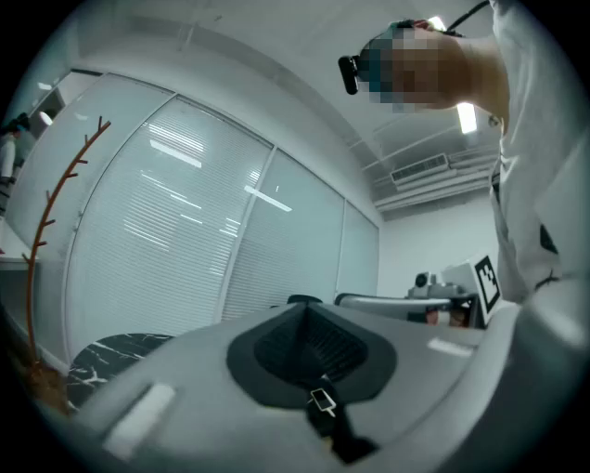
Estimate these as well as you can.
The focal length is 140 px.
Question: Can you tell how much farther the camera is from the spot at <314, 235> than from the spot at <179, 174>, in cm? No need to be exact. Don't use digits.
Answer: fifty-four centimetres

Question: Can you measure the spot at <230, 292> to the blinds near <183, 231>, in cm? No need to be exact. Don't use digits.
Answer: forty-five centimetres

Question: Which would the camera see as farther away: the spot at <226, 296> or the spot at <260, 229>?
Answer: the spot at <260, 229>

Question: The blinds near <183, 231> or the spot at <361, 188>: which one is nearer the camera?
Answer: the blinds near <183, 231>

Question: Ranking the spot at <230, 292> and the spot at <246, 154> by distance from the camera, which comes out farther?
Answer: the spot at <246, 154>

